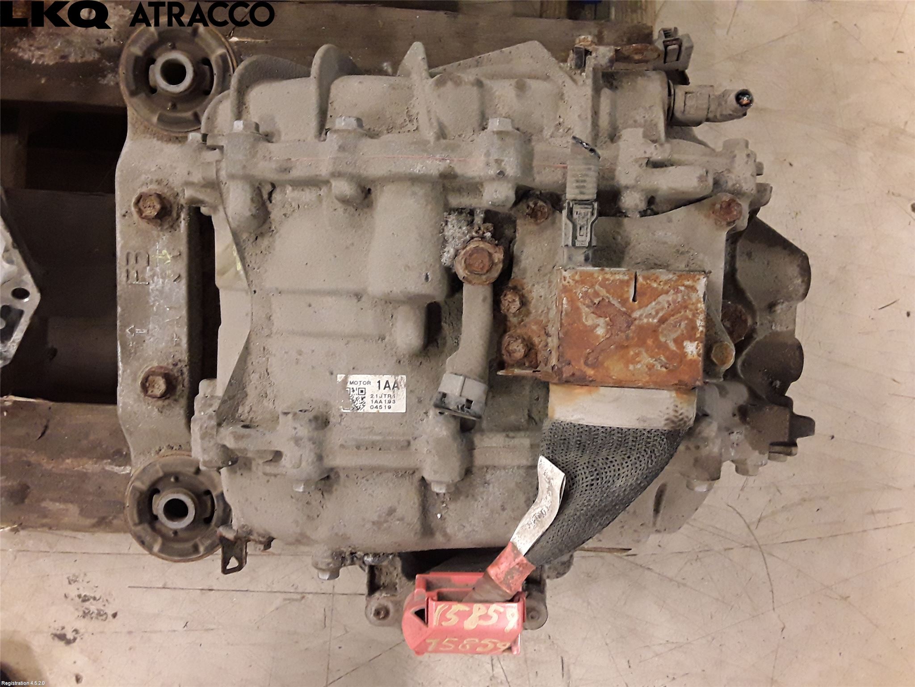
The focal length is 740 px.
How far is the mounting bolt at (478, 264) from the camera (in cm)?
45.2
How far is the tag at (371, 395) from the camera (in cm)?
49.5
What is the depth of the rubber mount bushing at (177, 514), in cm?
58.4
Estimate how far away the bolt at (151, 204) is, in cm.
53.8
